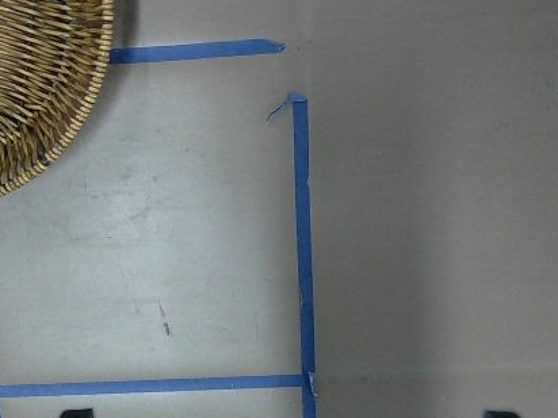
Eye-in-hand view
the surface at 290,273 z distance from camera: 0.44m
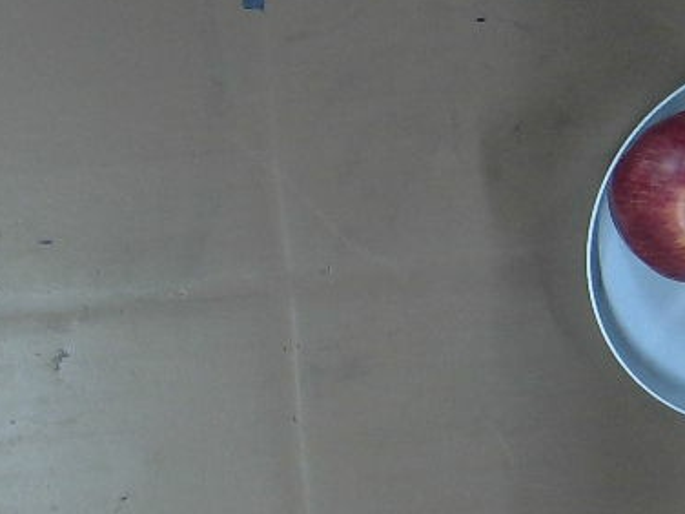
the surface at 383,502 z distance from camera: 0.45m
